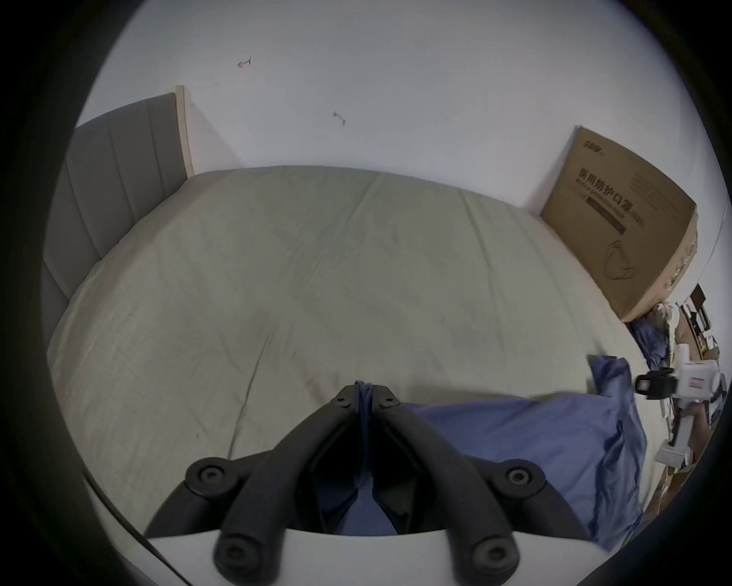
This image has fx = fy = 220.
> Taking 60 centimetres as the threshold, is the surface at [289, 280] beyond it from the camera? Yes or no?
No
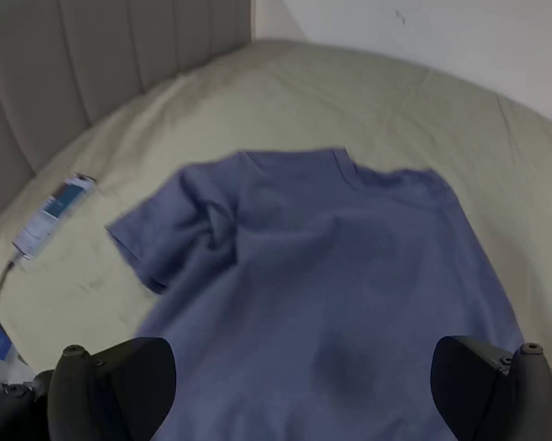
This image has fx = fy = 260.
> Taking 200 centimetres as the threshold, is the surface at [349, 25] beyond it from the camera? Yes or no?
No
